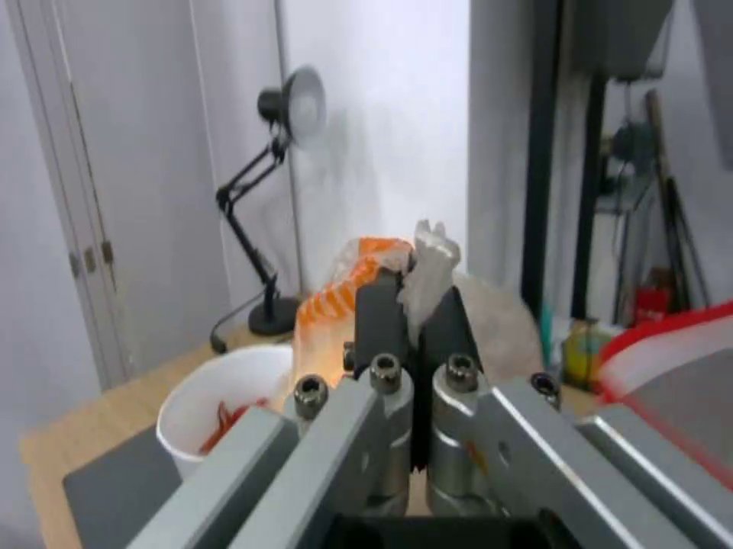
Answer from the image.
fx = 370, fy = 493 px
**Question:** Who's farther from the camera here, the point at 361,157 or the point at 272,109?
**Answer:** The point at 361,157

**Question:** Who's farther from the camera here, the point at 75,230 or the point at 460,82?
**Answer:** The point at 75,230

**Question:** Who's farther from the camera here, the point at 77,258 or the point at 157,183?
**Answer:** The point at 157,183

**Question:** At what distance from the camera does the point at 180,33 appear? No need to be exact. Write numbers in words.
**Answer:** One hundred thirteen centimetres

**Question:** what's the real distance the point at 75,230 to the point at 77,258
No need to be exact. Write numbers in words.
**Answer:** Five centimetres

